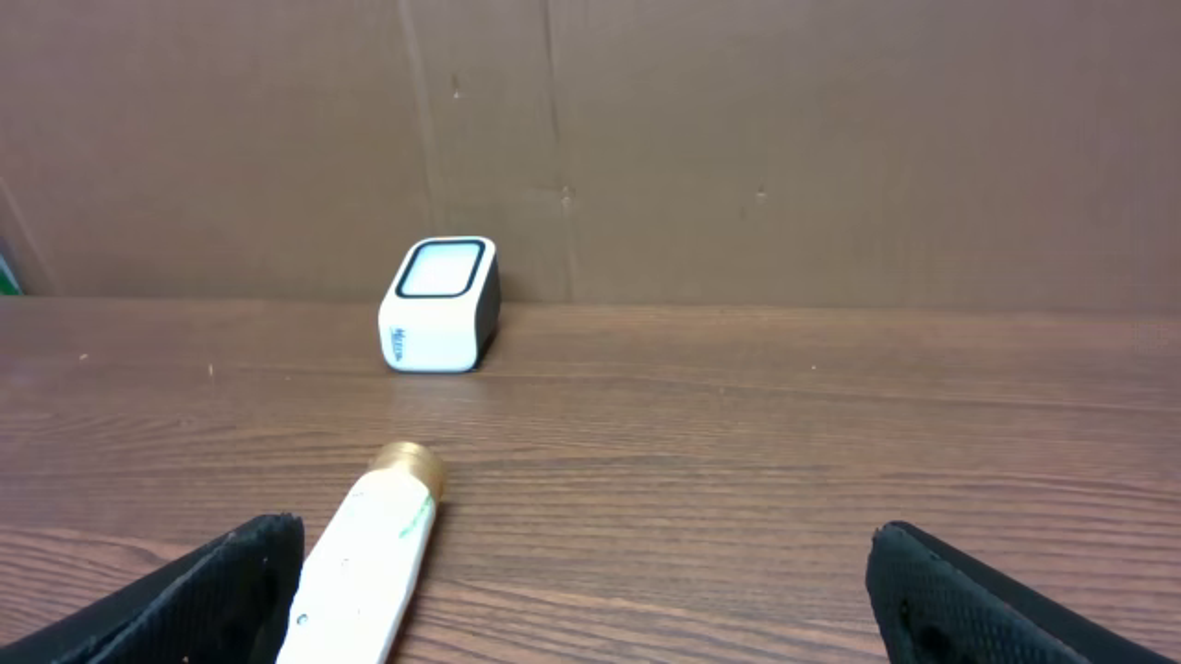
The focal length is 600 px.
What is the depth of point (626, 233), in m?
0.625
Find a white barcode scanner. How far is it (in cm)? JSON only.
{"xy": [440, 305], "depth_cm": 52.3}
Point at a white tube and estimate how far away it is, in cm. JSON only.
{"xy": [358, 574], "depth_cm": 29.0}
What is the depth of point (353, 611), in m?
0.275
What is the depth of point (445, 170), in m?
0.639
